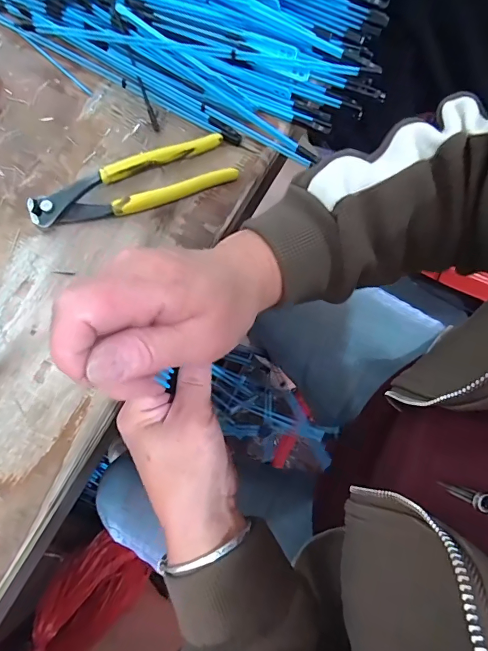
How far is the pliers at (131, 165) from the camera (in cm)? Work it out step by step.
Opposite edges: (26, 203), (222, 143)
Physical size across the line of sight ≈ 16.8 cm
Size in the image = √((222 - 26)² + (203 - 143)²) = 205 px
Focal length ≈ 400 px
Depth = focal length · physical size / size in the image = 400 · 16.8 / 205 = 32.8 cm
